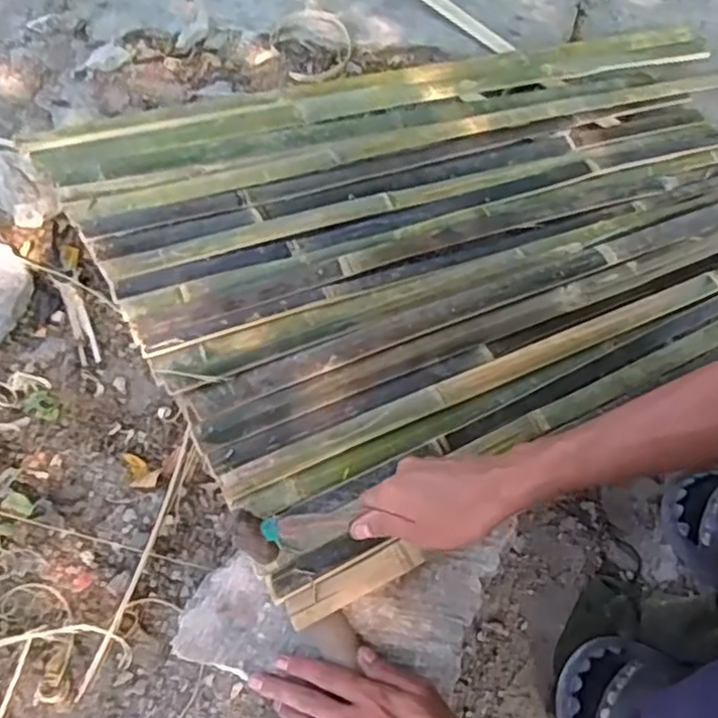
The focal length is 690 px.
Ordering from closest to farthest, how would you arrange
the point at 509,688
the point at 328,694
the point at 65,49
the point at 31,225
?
the point at 328,694 → the point at 509,688 → the point at 31,225 → the point at 65,49

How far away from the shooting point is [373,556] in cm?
63.3

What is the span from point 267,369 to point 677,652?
495mm

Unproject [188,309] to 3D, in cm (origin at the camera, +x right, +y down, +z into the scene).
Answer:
(-17.9, -5.0, 76.7)

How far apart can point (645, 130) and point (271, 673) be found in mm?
899

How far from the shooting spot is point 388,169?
2.985ft

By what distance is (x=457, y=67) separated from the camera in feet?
3.386

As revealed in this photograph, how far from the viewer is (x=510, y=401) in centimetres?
71.9

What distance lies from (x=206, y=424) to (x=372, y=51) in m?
0.750

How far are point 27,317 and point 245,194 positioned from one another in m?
0.294

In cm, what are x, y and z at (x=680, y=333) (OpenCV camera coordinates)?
(37.7, -2.9, 77.6)

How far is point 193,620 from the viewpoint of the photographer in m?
0.628

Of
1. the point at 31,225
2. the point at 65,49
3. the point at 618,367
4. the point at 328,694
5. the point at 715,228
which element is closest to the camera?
the point at 328,694

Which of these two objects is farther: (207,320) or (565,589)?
(207,320)

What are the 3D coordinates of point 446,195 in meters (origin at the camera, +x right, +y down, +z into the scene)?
(0.115, -0.207, 0.894)

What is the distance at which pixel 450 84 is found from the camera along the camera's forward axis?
39.95 inches

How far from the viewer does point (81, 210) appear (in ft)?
2.748

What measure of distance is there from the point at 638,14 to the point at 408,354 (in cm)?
88.4

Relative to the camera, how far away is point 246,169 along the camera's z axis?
89.1 centimetres

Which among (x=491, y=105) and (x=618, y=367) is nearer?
(x=618, y=367)

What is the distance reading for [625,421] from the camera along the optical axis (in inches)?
17.84

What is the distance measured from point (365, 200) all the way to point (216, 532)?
1.422 ft

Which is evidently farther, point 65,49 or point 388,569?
point 65,49
